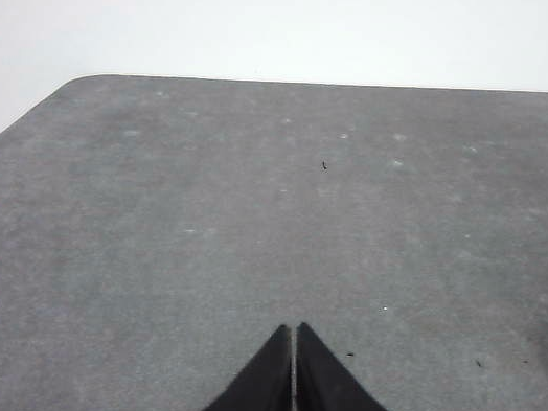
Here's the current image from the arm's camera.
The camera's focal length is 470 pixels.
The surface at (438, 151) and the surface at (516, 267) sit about 20.6 cm from each other.
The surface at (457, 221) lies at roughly 39.2 cm from the camera.
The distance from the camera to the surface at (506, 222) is 39.2 cm.
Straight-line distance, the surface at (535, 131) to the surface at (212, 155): 39.3 cm.
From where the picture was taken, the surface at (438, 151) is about 51.6 cm away.
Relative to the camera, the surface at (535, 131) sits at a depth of 57.4 cm.
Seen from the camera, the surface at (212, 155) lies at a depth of 48.9 cm.
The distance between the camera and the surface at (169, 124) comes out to 55.7 cm.
